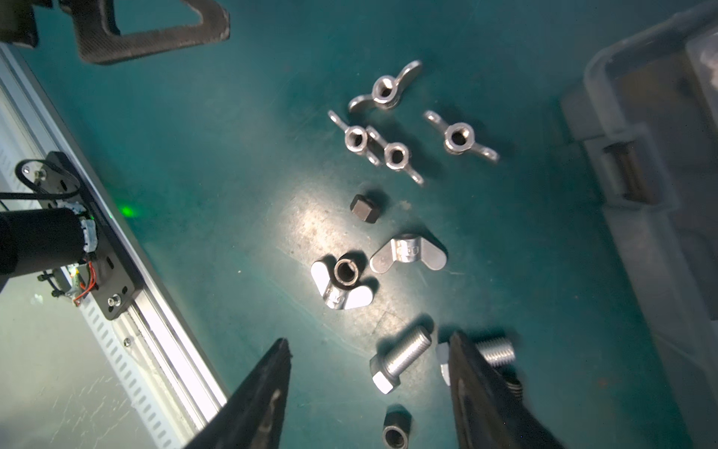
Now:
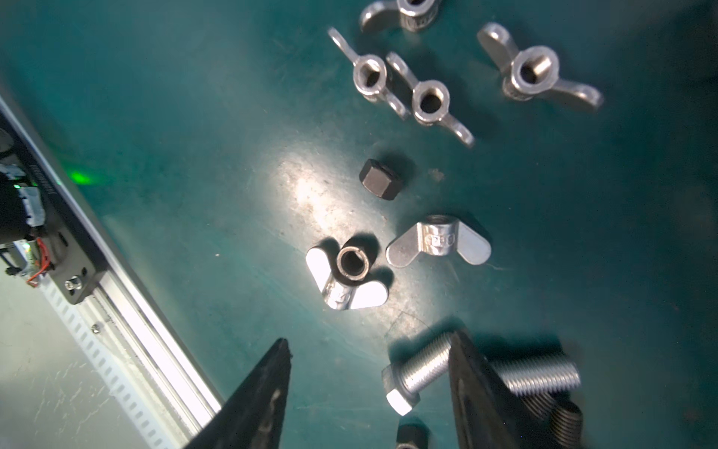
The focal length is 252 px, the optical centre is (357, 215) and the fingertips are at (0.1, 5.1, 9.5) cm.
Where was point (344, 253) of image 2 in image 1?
[339, 265]
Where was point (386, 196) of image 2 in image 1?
[368, 220]
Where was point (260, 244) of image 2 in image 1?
[274, 261]
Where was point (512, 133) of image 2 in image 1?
[453, 175]
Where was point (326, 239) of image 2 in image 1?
[326, 255]
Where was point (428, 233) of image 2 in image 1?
[399, 246]
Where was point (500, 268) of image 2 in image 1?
[455, 273]
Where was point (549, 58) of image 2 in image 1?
[467, 130]
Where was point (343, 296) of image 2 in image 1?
[339, 298]
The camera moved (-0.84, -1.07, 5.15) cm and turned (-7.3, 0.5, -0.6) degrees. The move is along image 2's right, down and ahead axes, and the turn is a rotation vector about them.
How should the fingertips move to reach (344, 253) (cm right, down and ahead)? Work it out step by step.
Match in image 1: (339, 265)
Lens distortion: small, but non-square pixels can throw off triangulation
Depth by eye: about 15.5 cm
Right of the camera = (x - centre x) * depth / focal length = (344 - 357) * 15.5 / 252 = -0.8 cm
Down from the camera = (y - centre y) * depth / focal length = (253 - 215) * 15.5 / 252 = 2.3 cm
Offset = (right, down, depth) - fingertips = (-0.8, 2.3, 15.5) - (0.1, 5.1, 9.5) = (-0.9, -2.8, 6.0) cm
If I closed now, would that point be between the fingertips? no
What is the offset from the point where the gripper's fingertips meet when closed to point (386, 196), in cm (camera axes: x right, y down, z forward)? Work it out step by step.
Match in image 1: (368, 220)
Lens distortion: small
Corrected for the turn = (368, 220) rotated by (7.3, -0.5, 0.6) degrees = (366, 188)
Parallax in x = 366 - 386 = -20 px
Pixels from centre = 366 - 357 = 9 px
Depth = (focal length * move right - pixels from centre * move ahead) / parallax = (252 * (-0.84) - 9 * 5.15) / (-20) = (-211.68 - 46.35) / (-20) = -258.03 / (-20) = 12.9 cm
Right of the camera = (x - centre x) * depth / focal length = (386 - 357) * 12.9 / 252 = 1.5 cm
Down from the camera = (y - centre y) * depth / focal length = (196 - 215) * 12.9 / 252 = -1.0 cm
Offset = (right, down, depth) - fingertips = (1.5, -1.0, 12.9) - (0.1, 5.1, 9.5) = (1.4, -6.1, 3.4) cm
If I closed now, would that point be between the fingertips? no
